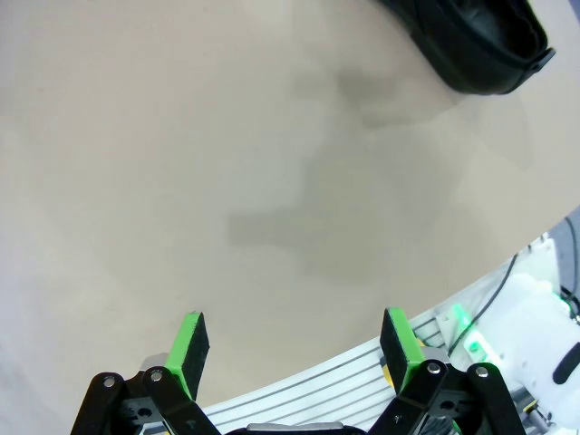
### How far back from the lens is point (443, 292)?
Roughly 29.3 centimeters from the viewpoint.

### is the camera less than 10 centimeters away from point (230, 144)
(yes/no)
No

### depth check: point (473, 233) vs point (122, 65), which is farther
Point (473, 233) is more distant.

### What's the camera's distance to point (247, 75)?
It's about 24.0 centimeters away.

### Could you tell me how far apart point (230, 144) and point (247, 75) really are?
Around 5.7 centimeters.

### In this picture, how far from the camera is point (217, 265)?
About 28.2 centimeters from the camera.

### How far from the camera would you say point (166, 148) is?
Its depth is about 25.4 centimeters.

### Determine the distance from point (217, 265) to point (473, 233).
roughly 23.8 centimeters

